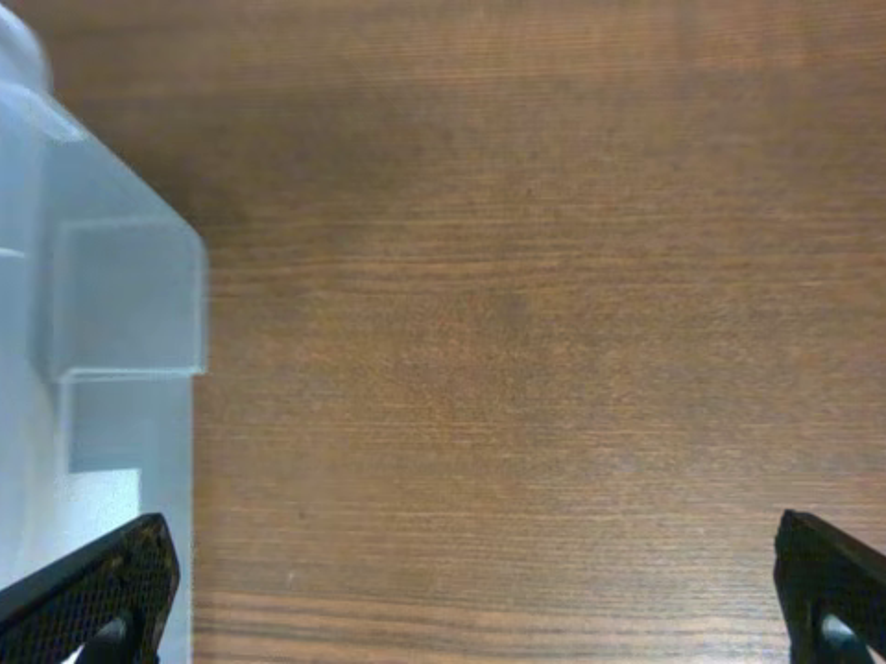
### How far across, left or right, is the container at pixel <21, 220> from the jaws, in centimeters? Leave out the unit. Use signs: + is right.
-11.2

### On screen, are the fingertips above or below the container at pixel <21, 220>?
below

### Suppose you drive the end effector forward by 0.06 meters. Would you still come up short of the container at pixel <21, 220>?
yes

